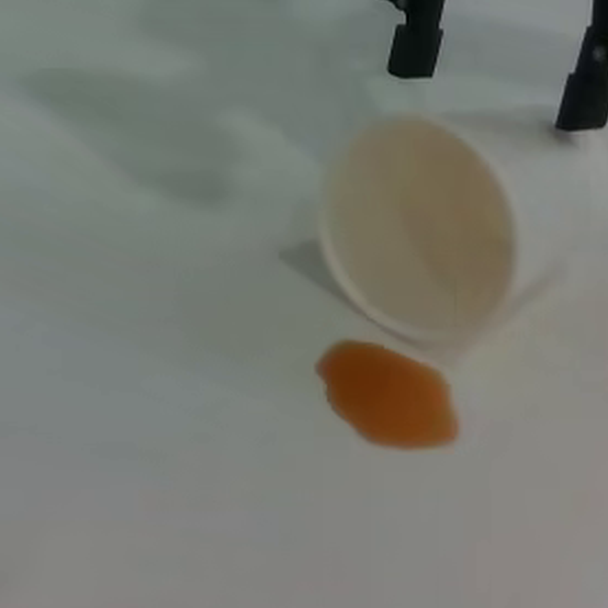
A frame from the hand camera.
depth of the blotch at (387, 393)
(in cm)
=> 39.5 centimetres
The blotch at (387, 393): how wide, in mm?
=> 43 millimetres
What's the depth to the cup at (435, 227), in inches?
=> 16.7 inches
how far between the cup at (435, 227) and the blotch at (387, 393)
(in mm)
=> 60 millimetres
